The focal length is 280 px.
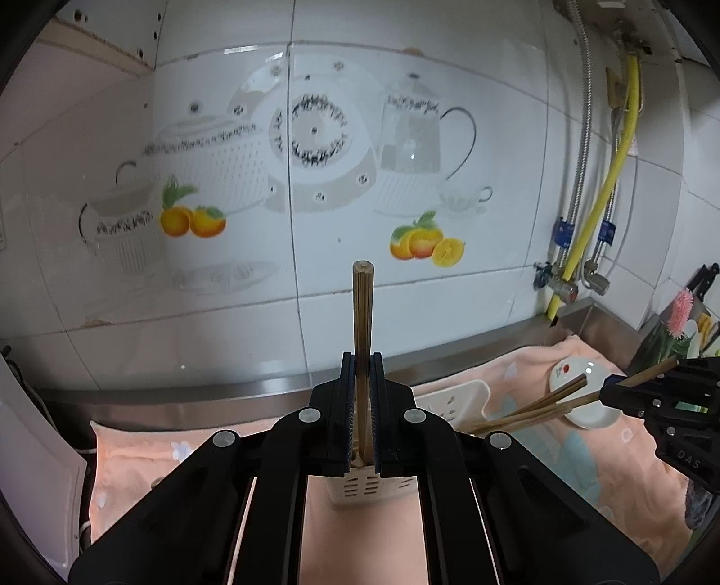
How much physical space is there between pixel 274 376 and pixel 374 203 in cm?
23.5

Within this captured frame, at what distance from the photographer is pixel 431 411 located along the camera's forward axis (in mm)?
286

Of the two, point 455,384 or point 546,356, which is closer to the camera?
point 455,384

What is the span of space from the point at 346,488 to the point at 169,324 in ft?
0.832

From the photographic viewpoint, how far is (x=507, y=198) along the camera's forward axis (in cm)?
30.2

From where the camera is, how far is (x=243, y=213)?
0.223 m

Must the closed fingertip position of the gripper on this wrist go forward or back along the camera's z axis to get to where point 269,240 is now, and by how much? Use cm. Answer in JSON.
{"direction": "forward", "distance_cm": 11.3}

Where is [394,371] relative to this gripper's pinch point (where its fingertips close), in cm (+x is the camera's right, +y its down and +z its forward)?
(4.2, 7.0, 21.6)

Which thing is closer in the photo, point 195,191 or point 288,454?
point 288,454

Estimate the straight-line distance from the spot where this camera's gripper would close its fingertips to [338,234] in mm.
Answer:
161

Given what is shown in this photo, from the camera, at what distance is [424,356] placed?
367 mm

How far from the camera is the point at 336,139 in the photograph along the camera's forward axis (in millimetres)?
217

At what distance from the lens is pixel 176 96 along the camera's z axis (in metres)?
0.149

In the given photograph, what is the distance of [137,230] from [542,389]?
25.14 inches

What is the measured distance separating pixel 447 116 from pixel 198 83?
9.34 inches

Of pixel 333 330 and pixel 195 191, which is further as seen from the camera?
pixel 333 330

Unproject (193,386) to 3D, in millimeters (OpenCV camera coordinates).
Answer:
(-215, 122, 291)

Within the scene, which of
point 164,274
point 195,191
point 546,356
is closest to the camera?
point 195,191

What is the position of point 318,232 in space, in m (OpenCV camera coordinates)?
(-0.042, -0.054, 0.255)

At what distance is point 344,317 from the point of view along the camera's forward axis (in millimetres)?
312

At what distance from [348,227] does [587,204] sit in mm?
429

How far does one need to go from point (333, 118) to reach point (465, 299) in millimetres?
277

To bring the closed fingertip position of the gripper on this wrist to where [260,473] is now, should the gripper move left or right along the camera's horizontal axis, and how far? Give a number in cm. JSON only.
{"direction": "left", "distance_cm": 2.5}

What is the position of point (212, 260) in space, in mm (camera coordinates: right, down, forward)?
(-141, -29, 233)

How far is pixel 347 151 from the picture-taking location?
0.738 ft

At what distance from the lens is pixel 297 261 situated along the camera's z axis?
262 millimetres

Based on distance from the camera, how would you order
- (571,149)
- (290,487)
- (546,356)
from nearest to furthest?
(290,487) → (571,149) → (546,356)
